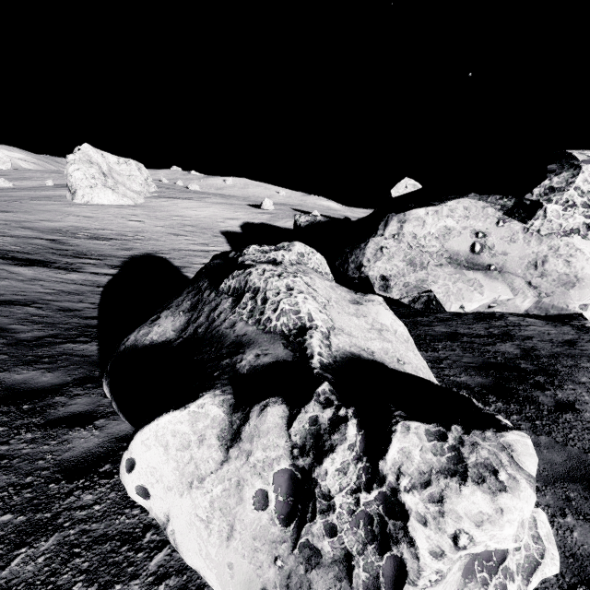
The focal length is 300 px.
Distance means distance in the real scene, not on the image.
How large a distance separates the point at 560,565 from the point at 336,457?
10.1ft

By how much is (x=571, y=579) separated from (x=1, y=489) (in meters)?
5.68

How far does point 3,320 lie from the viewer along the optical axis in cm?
770

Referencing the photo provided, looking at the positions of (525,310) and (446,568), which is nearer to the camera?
(446,568)

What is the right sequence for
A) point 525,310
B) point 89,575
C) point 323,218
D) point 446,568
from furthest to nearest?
point 323,218
point 525,310
point 89,575
point 446,568

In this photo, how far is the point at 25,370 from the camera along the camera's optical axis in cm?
532

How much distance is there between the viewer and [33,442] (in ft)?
12.1

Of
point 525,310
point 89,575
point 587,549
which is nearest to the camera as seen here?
point 89,575

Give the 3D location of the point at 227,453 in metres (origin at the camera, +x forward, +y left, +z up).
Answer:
(2.39, 0.55, -1.28)

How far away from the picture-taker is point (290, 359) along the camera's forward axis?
3076mm

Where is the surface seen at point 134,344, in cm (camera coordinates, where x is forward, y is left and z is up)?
(459, 251, -77)

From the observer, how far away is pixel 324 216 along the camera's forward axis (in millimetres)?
48656

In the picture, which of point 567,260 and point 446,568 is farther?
point 567,260

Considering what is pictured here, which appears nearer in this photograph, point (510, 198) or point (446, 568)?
point (446, 568)

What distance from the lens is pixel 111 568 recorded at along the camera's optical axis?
2459 mm

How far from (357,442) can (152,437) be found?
5.76 feet

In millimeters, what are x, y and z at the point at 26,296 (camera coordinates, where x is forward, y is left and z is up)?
(10258, 9344, -48)

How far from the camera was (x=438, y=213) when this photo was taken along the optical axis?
526 inches

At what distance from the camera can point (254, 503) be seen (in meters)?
2.23

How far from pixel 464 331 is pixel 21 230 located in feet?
95.7

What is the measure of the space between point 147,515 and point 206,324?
2.18 m

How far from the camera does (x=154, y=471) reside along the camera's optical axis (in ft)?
8.14

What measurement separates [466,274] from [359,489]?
1332cm
